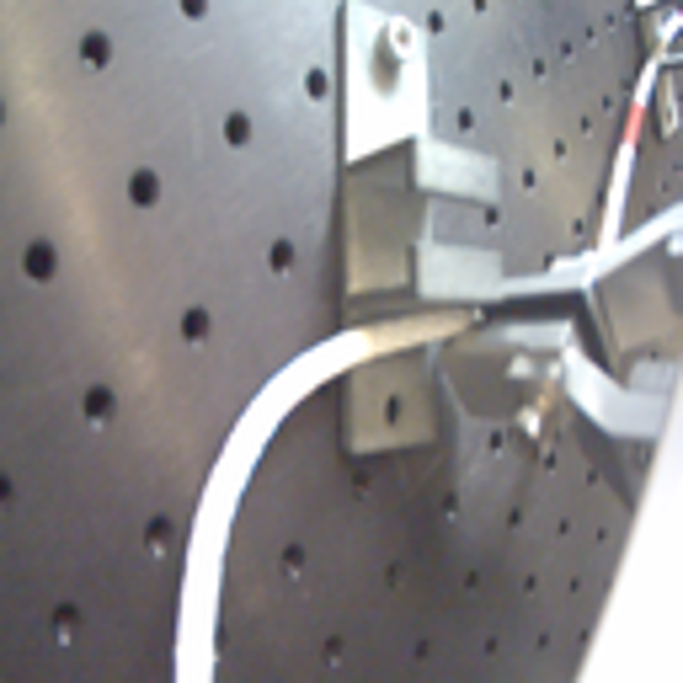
the spot at pixel (141, 525) camera distance:
104 mm
camera proximity the spot at pixel (504, 34) vs the spot at pixel (248, 589):
the spot at pixel (248, 589)
Distance (the spot at pixel (504, 34), the spot at pixel (45, 354)):
154 mm
nearest to cam (the spot at pixel (626, 61)|the spot at pixel (45, 354)):
the spot at pixel (45, 354)
